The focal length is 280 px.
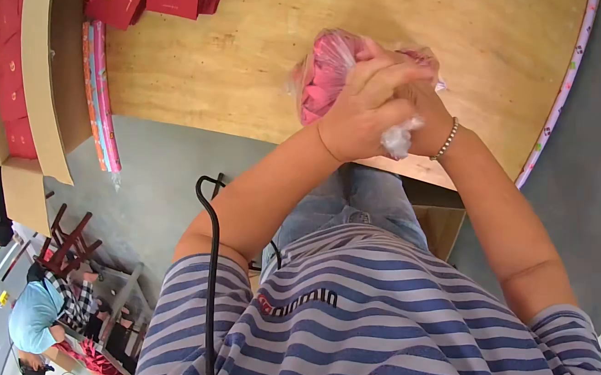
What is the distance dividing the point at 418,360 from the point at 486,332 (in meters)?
0.07

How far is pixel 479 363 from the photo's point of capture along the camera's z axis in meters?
0.13

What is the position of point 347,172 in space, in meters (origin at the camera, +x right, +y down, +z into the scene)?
(0.125, -0.040, 0.745)

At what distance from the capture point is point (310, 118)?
0.38m

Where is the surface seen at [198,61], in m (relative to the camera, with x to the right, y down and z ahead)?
(-0.249, -0.300, 0.595)

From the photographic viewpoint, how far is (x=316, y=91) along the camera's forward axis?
352 mm

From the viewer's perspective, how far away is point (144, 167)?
4.558 ft

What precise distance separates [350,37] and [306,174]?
18.1 cm

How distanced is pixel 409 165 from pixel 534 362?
61.9 centimetres

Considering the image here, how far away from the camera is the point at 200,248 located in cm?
30.8

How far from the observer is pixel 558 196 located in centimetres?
55.3

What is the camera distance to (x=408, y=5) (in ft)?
1.55

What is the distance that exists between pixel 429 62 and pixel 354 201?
0.44m

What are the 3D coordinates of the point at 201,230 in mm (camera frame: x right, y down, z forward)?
(-115, 47, 309)

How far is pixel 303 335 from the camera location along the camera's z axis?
0.544ft

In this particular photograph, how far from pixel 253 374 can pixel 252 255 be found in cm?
18.7

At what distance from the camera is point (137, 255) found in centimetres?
178.7
